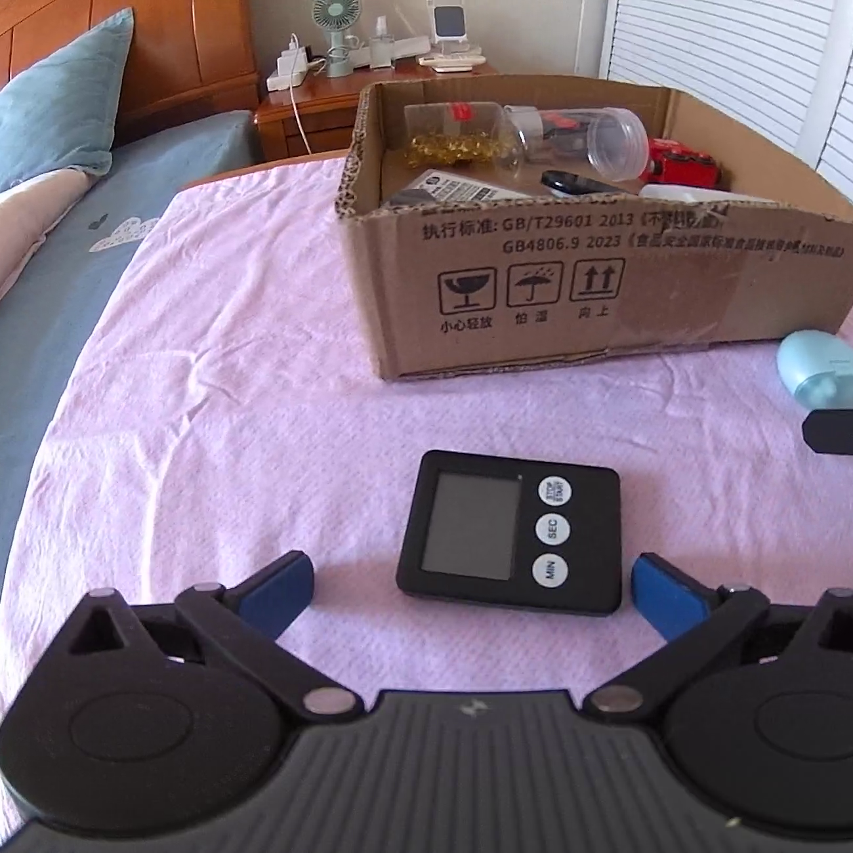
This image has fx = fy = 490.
The span of the black rectangular digital timer at <502, 531> from edge to edge is 6.8 cm.
The distance of the black rectangular digital timer at <502, 531> from the red toy vehicle at <674, 164> is about 26.9 cm.
The camera's distance to the pale blue rounded plastic case at <823, 371> comes out to 18.4 cm.
